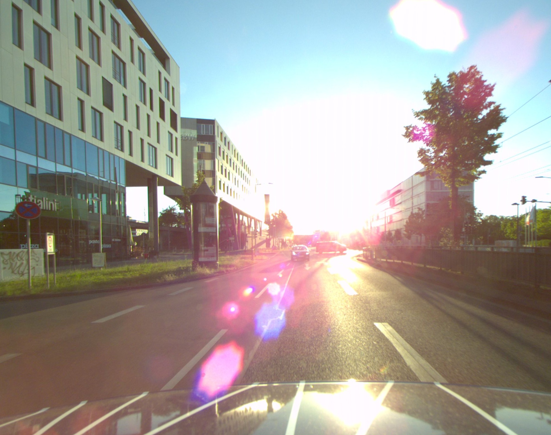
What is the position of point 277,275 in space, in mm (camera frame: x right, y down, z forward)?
(198, 3219, 14102)

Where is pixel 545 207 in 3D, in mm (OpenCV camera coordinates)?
(82374, -3275, 72057)

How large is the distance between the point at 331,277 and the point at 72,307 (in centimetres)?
958

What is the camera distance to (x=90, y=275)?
13.4 metres

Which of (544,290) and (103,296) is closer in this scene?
(544,290)

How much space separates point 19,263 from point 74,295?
15.7 feet

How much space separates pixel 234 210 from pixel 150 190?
33313 mm

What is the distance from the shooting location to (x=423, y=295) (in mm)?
7332

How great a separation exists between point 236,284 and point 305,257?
45.0 feet

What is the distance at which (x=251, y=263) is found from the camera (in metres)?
22.0

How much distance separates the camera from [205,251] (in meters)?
15.4

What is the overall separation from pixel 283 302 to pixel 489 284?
5.79 meters

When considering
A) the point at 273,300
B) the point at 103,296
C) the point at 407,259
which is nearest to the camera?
the point at 273,300

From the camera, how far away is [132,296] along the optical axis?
367 inches

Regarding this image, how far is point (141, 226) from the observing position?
222ft

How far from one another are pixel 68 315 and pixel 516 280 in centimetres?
1128

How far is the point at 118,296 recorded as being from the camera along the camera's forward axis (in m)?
9.33

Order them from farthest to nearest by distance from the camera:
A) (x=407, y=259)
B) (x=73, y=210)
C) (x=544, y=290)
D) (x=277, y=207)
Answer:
(x=277, y=207) > (x=73, y=210) > (x=407, y=259) > (x=544, y=290)

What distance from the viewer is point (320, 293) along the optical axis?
28.2 ft

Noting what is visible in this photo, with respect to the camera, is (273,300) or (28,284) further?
(28,284)

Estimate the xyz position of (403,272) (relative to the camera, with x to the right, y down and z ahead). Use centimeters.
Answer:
(623, 264, 1177)

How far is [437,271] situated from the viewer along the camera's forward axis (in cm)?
974

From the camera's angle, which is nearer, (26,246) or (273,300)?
(273,300)
